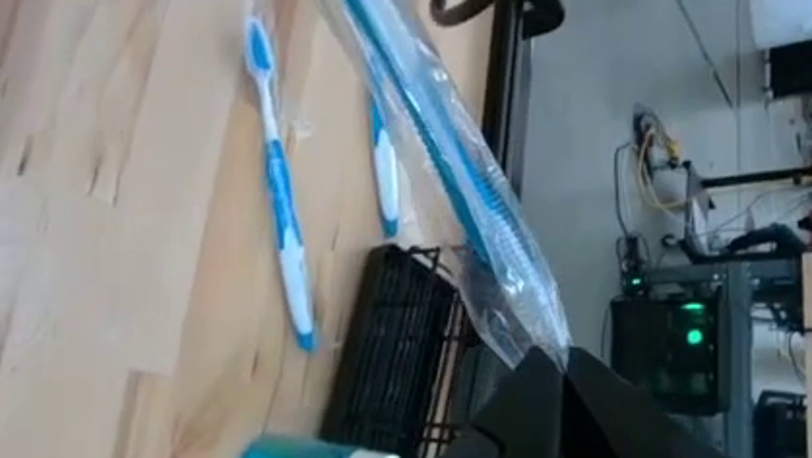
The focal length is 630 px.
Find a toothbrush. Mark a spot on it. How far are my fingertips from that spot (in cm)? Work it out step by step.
Where the fingertips would meet: at (559, 370), depth ≈ 10.9 cm
Toothbrush: at (258, 49), depth ≈ 33.3 cm
Forward = object depth − fingertip depth = 33.3 − 10.9 = 22.4 cm
Right of the fingertips ≈ -13.8 cm
Down from the fingertips ≈ -13.2 cm
Straight-line distance = √(forward² + right² + down²) = √(22.4² + (-13.8)² + (-13.2)²) = 29.4 cm
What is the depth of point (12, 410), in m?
0.243
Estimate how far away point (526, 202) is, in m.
2.317
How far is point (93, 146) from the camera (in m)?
0.273
